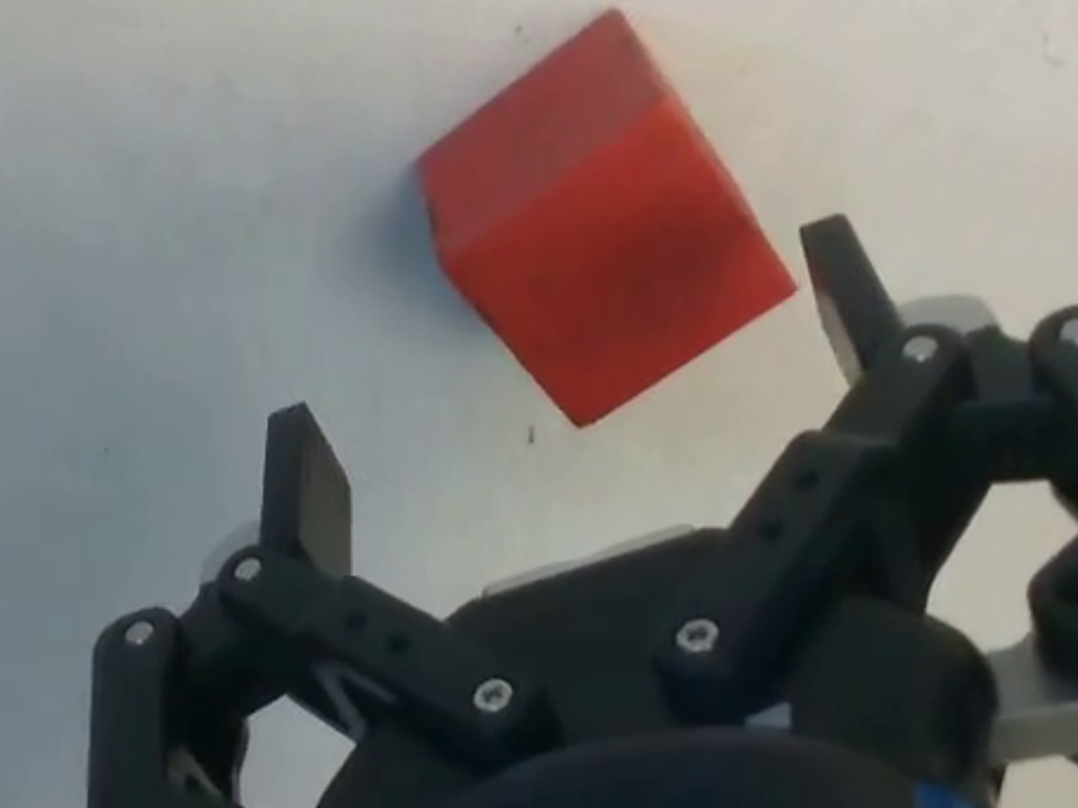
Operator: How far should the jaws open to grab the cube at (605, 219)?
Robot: approximately 5.0cm
